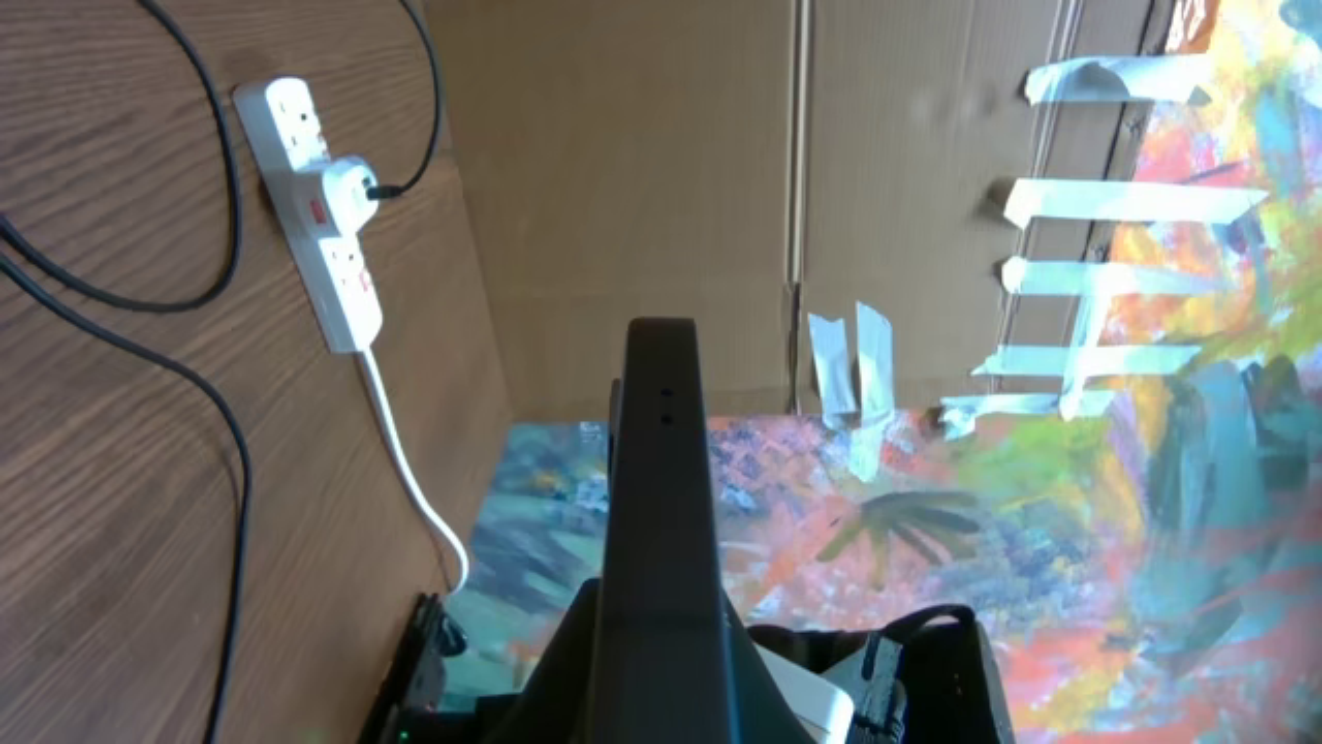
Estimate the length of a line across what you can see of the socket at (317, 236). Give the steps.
Actual size ~ 20.4 cm
Endpoints: (267, 83), (356, 352)
Apparent size = sqrt((356 - 267)**2 + (352 - 83)**2) = 283 px
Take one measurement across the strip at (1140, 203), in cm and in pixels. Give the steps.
Actual size ~ 33.9 cm
Endpoints: (1006, 203), (1256, 203)
Apparent size = 1256 - 1006 = 250 px
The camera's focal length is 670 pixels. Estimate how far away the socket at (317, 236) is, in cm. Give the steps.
Distance from the camera = focal length * actual size / apparent size = 670 * 20.4 / 283 = 48.3 cm
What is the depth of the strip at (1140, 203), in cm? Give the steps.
Distance from the camera = focal length * actual size / apparent size = 670 * 33.9 / 250 = 90.9 cm
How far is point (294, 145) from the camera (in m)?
0.468
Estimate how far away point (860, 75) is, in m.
0.815
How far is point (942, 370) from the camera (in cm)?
102.0
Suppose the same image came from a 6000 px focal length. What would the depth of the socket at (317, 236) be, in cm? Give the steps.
Distance from the camera = focal length * actual size / apparent size = 6000 * 20.4 / 283 = 432.5 cm
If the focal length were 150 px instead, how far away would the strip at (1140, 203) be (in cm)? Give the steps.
Distance from the camera = focal length * actual size / apparent size = 150 * 33.9 / 250 = 20.3 cm
